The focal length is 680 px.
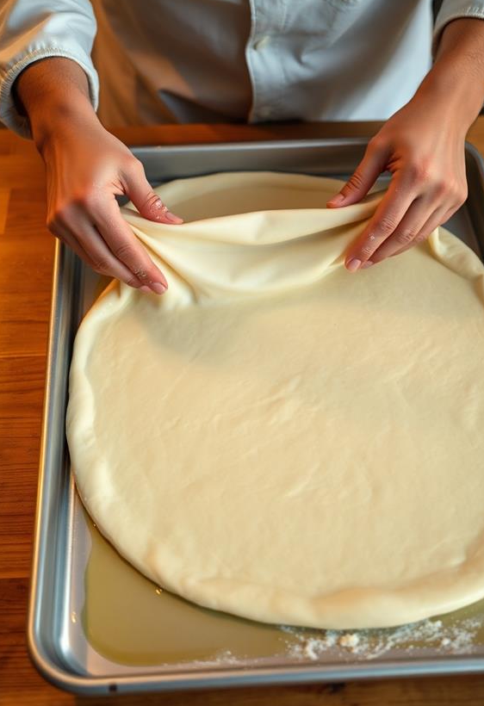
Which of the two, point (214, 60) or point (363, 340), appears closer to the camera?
point (363, 340)

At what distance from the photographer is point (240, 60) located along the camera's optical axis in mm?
1077

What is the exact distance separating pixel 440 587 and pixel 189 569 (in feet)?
0.83

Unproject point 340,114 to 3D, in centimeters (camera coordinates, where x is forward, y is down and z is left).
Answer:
(119, -42, -17)

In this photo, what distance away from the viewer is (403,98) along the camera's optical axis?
124cm

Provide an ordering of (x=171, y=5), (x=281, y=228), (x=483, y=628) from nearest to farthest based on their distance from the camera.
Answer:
1. (x=483, y=628)
2. (x=281, y=228)
3. (x=171, y=5)

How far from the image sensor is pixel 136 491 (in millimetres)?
765

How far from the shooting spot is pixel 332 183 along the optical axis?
102 cm

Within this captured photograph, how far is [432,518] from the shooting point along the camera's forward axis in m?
0.73

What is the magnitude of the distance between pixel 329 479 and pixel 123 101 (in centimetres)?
89

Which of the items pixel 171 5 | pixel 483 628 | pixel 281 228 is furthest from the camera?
pixel 171 5

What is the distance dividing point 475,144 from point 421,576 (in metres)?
0.73

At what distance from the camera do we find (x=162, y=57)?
114cm

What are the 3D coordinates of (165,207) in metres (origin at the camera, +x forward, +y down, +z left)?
(0.93, -0.20, 0.10)

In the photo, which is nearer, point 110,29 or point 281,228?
point 281,228

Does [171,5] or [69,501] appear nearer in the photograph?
[69,501]

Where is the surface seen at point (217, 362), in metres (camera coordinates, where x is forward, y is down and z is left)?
(0.86, 0.01, 0.03)

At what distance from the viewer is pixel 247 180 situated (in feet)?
3.42

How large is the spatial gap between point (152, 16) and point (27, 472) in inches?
28.5

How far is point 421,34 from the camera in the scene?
115 centimetres

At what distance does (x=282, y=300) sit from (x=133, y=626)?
0.45m

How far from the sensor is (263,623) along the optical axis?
685 mm

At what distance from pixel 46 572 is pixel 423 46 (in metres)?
1.04
